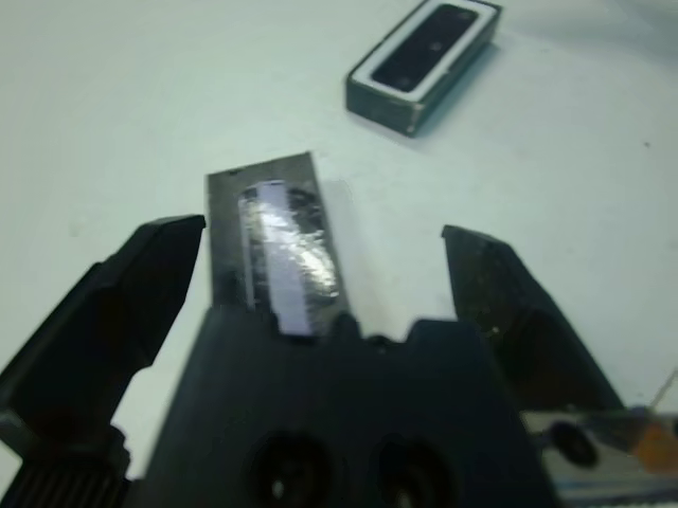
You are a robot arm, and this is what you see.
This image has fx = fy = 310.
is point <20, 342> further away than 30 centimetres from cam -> No.
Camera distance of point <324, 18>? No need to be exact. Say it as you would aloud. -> Twenty-four centimetres.
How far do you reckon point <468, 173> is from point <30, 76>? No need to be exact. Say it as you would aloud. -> Thirty-five centimetres.
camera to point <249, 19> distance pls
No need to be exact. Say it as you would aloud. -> Twenty-five centimetres.
